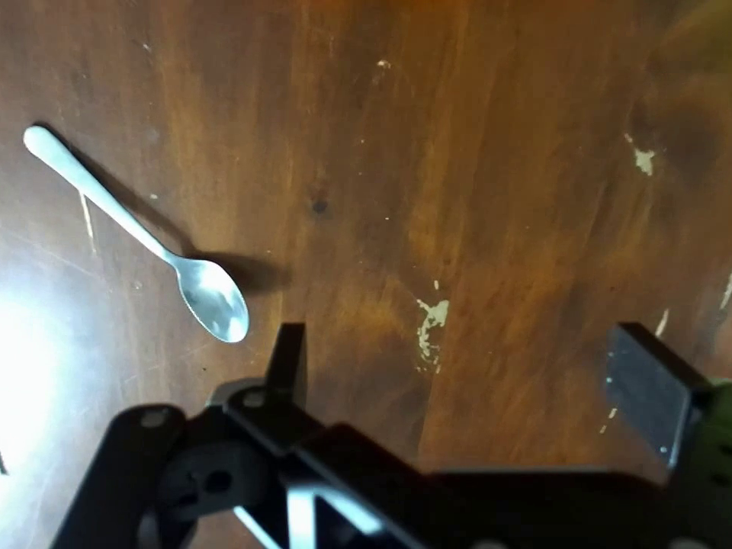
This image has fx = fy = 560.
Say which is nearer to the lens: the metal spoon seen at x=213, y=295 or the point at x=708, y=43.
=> The point at x=708, y=43
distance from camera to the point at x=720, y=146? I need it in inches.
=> Approx. 9.9 in
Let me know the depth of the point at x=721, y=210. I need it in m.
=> Approx. 0.266 m
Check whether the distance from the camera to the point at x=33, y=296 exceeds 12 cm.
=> Yes
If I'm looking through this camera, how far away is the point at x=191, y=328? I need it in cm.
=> Approx. 29.8 cm
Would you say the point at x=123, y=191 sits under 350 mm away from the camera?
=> Yes
